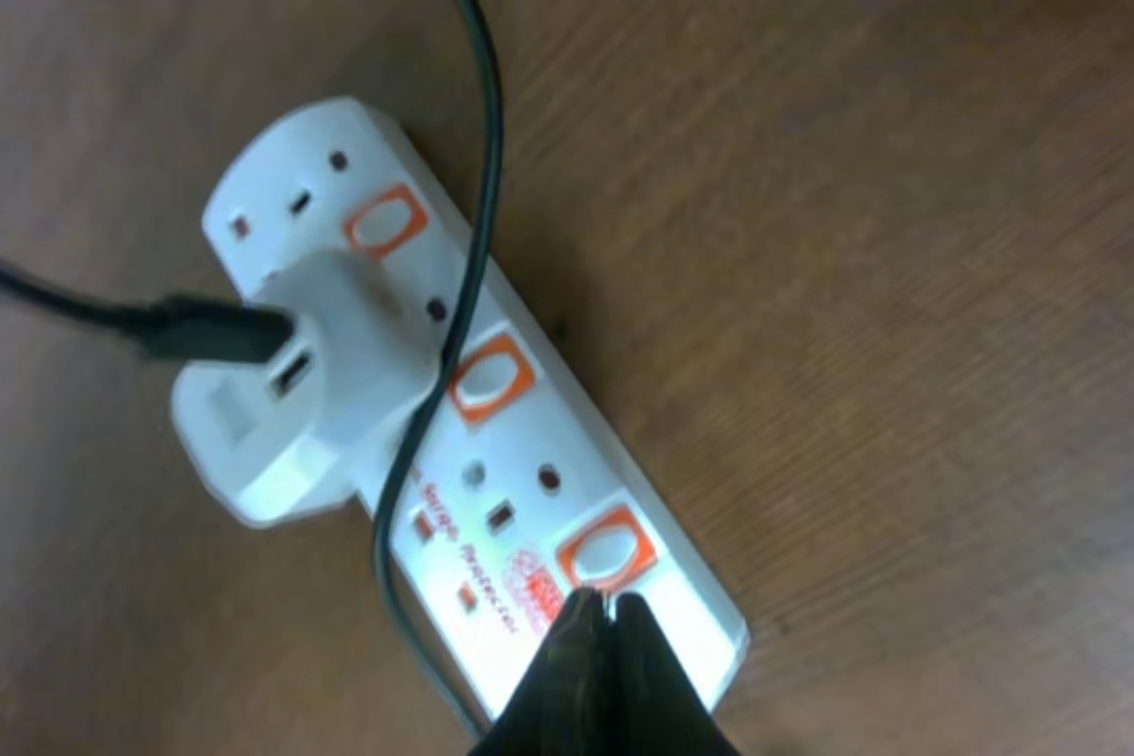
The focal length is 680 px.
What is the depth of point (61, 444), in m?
0.282
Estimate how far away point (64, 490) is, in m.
0.282
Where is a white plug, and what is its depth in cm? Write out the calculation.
Location: (280, 421)
Opposite edges: (212, 490), (394, 295)
Apparent size = √((394 − 212)² + (490 − 295)²) = 267 px
Real size ≈ 6.5 cm
Depth = focal length × real size / apparent size = 680 × 6.5 / 267 = 16.6 cm
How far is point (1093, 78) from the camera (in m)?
0.151
